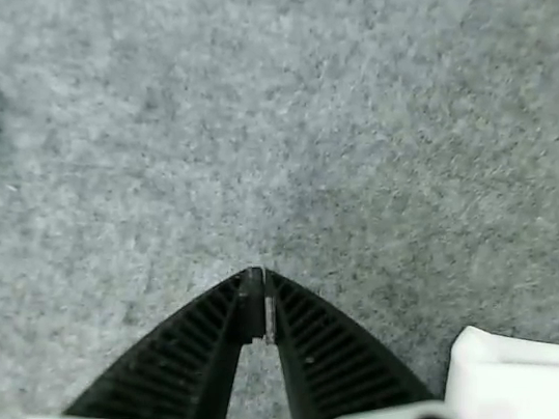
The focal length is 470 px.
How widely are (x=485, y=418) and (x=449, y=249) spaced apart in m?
0.06

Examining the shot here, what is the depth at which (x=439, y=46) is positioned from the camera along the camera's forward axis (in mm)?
122

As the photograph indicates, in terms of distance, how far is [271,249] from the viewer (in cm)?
13.5

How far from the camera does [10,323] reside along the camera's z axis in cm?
13.7

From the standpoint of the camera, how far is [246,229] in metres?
0.13

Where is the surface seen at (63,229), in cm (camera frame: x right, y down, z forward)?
(-5.9, 0.6, 13.0)

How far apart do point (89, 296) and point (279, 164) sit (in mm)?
66

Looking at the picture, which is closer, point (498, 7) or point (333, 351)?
point (333, 351)

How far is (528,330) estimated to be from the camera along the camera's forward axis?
0.15 m

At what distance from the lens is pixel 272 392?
0.483ft

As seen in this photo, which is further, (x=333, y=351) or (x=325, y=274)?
(x=325, y=274)

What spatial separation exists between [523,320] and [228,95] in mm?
112

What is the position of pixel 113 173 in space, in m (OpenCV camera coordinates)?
(-0.044, -0.010, 0.126)

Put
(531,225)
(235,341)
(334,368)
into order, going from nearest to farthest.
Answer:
(334,368)
(235,341)
(531,225)

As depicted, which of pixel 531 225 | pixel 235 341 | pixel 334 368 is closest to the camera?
pixel 334 368

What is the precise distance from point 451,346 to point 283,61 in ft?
0.33

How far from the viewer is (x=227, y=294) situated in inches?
4.69

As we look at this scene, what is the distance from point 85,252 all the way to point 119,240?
0.033 ft

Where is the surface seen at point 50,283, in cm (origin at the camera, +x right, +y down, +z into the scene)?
(-6.4, 2.1, 13.4)

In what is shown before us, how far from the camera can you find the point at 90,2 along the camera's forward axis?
115 mm

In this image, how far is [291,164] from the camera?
12.9 cm

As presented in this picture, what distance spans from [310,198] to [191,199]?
0.108 feet

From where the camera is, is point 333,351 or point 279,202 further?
point 279,202
